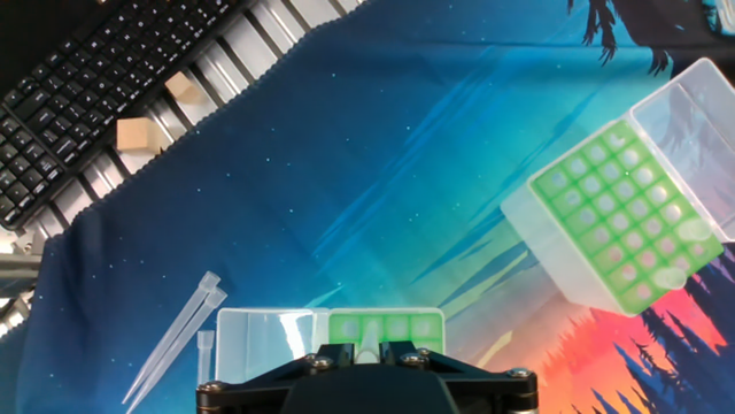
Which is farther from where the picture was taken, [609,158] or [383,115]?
[383,115]

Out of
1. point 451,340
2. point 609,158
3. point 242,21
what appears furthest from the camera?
point 242,21

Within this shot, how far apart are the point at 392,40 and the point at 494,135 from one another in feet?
0.474

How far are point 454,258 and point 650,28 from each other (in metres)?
0.313

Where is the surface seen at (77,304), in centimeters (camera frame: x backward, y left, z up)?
(-51.3, 29.0, -8.8)

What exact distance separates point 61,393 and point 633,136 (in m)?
0.560

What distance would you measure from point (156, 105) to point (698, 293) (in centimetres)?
57.6

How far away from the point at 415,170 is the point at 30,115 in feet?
1.279

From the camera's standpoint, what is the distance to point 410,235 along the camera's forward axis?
0.519m

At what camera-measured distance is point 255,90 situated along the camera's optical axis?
21.33 inches

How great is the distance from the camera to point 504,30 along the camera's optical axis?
540mm

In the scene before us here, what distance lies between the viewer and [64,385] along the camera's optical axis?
0.505 m

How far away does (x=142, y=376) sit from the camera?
0.509 metres

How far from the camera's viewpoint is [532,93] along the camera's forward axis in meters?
0.531

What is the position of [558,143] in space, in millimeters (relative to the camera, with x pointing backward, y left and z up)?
(-525, -188, 72)

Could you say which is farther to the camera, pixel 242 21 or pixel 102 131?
pixel 242 21

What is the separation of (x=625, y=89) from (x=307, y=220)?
0.348 m

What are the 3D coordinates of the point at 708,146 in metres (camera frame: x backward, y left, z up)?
(-0.520, -0.336, 0.068)

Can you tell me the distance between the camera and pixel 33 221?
20.88 inches

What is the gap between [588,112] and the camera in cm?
52.7

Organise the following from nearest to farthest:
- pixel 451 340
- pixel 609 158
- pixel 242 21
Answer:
1. pixel 609 158
2. pixel 451 340
3. pixel 242 21

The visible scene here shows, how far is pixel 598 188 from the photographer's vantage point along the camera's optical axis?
386mm

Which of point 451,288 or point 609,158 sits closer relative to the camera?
point 609,158
